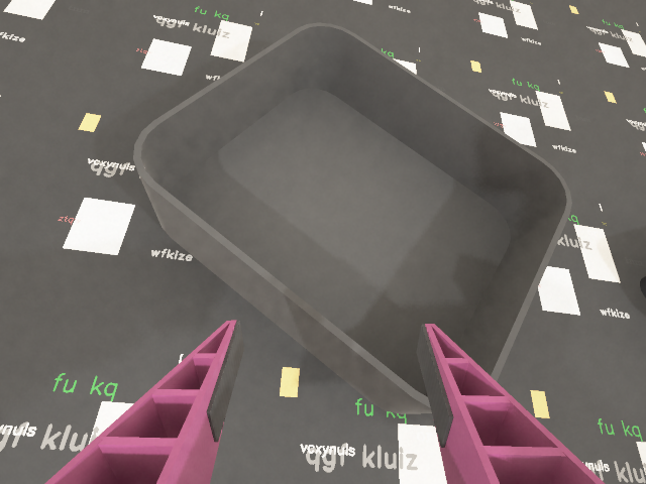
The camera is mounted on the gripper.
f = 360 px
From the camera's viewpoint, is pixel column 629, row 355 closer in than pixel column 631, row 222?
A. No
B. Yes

B

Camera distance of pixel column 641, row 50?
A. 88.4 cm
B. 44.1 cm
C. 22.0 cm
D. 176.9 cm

B

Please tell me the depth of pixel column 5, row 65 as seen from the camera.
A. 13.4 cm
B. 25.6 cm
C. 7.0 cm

B

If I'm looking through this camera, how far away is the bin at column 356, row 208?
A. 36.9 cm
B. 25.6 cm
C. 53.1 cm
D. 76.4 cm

B

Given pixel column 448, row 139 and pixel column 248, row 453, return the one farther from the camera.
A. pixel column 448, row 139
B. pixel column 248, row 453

A

